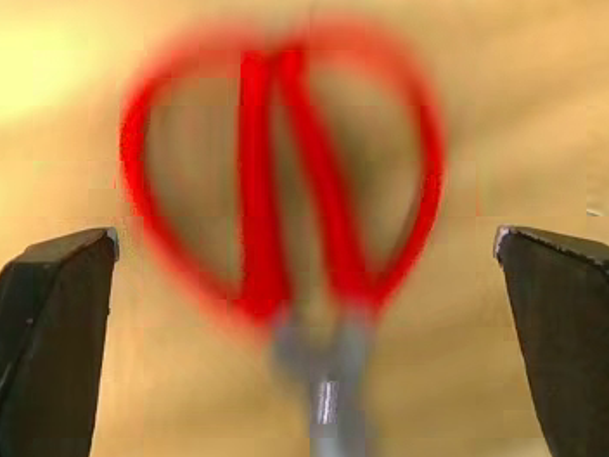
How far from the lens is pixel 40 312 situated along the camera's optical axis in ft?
0.234

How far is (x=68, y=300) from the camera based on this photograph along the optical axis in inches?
3.14

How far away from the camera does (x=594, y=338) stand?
0.082 metres

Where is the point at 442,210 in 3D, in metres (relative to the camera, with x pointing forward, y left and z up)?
(0.196, -0.038, 0.005)

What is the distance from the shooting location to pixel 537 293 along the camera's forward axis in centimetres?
9.7

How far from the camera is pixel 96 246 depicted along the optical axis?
93mm

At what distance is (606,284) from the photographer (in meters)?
0.080

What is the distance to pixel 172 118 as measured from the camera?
18.6 cm

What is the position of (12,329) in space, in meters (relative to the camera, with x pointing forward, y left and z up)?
(0.069, 0.030, -0.010)

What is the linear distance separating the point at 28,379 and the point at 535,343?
6.7 centimetres

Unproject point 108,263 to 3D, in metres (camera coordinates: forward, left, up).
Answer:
(0.100, 0.029, -0.005)

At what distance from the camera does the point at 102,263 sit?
96 mm

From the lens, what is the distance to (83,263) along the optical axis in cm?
8.7
